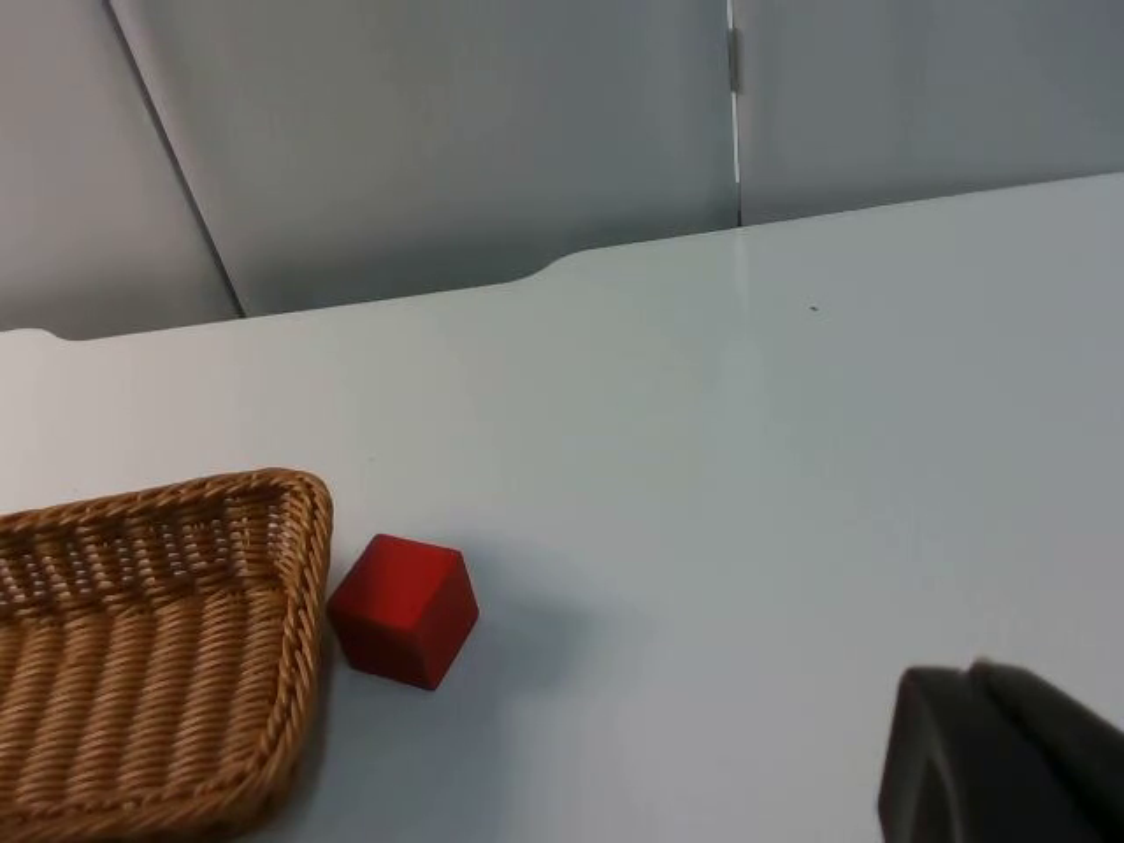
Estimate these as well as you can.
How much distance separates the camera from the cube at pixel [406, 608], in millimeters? 491 millimeters
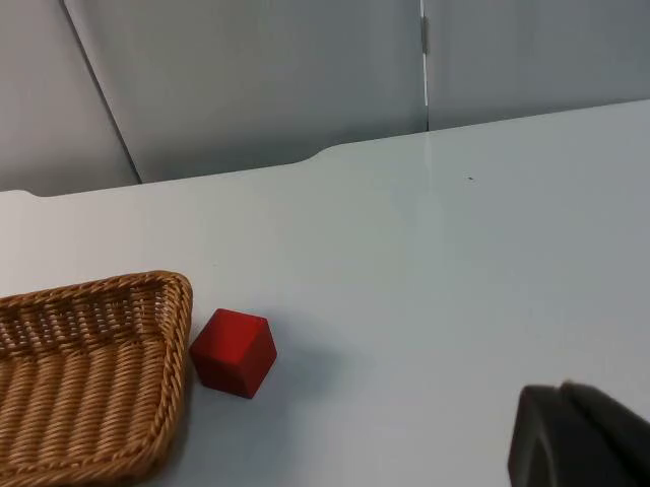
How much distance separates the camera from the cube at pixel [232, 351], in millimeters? 491 millimeters
